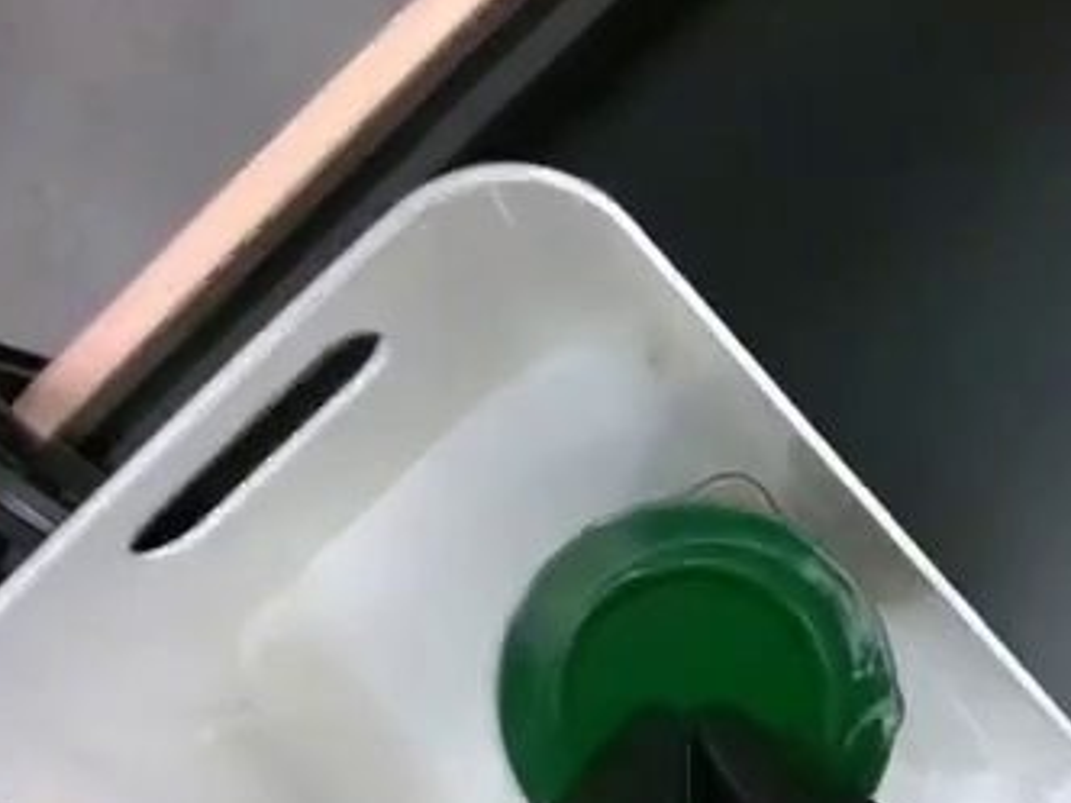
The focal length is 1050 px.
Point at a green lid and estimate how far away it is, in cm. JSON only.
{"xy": [691, 611], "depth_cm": 11.2}
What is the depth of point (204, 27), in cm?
113.8
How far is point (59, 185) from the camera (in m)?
1.177
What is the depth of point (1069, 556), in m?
0.214
